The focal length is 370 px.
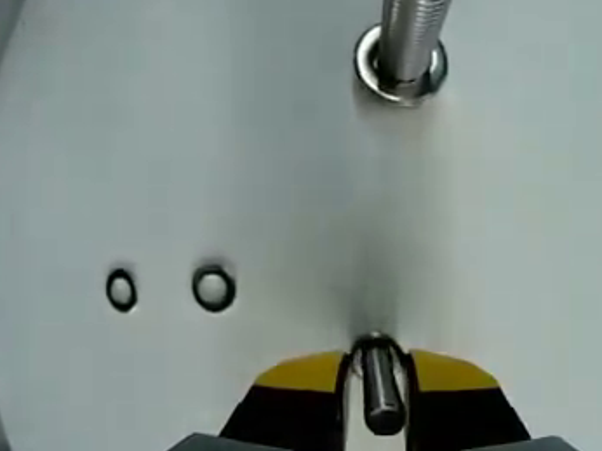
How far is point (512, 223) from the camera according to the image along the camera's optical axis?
126mm

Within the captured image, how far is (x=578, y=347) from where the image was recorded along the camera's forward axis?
116 millimetres

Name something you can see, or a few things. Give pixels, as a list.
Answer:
- small bolt [381, 390]

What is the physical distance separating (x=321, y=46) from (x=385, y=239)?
85mm

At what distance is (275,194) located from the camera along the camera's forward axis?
141 mm

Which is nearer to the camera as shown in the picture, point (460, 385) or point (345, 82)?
point (460, 385)

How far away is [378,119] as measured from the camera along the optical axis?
0.450 ft

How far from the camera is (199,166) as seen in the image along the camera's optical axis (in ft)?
0.48

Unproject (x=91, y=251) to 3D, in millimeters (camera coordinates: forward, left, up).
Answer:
(153, 99, -14)

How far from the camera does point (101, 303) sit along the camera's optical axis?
0.15 metres

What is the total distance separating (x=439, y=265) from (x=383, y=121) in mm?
60

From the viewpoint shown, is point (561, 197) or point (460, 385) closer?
point (460, 385)

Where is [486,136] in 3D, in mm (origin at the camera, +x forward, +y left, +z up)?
(130, -73, 35)

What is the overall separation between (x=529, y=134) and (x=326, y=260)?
3.84 inches

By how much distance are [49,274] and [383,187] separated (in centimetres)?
16.9

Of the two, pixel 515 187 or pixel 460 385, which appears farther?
pixel 515 187

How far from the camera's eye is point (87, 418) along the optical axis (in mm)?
148

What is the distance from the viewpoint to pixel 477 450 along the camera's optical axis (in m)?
0.06
